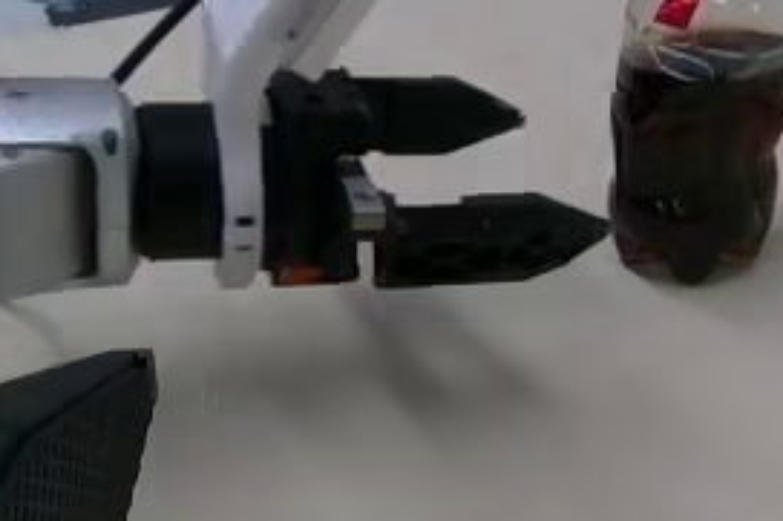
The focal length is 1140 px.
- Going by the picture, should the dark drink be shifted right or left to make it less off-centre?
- Left.
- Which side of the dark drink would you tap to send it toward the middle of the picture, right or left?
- Right.
